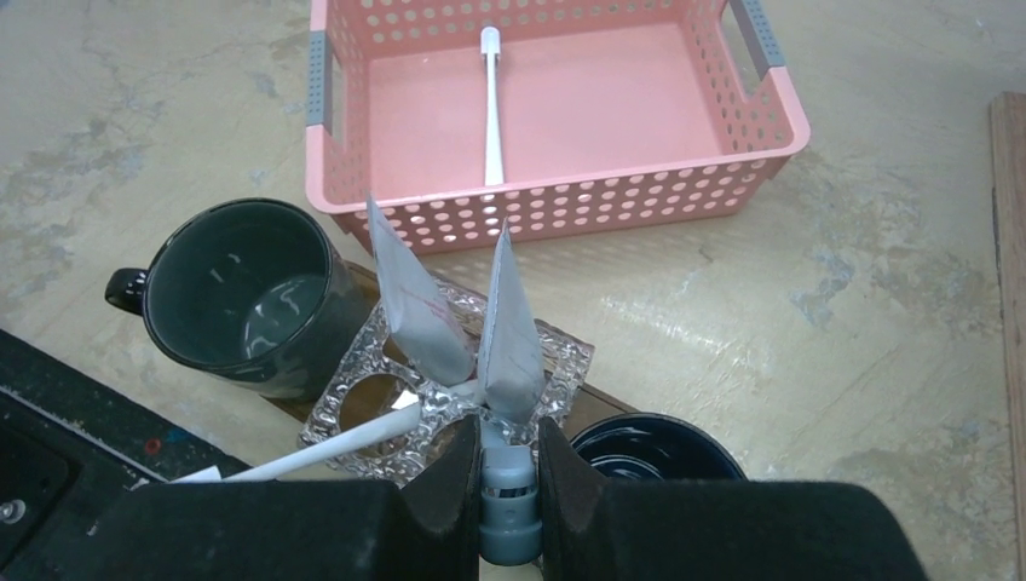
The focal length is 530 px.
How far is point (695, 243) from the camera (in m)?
0.37
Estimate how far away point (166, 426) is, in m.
0.34
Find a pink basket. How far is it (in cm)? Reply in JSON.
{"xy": [643, 142], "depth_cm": 40.3}
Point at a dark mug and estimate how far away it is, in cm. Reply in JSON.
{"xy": [247, 301], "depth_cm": 31.4}
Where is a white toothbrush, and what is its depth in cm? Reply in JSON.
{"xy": [489, 33], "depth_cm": 41.7}
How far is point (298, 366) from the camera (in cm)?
25.3
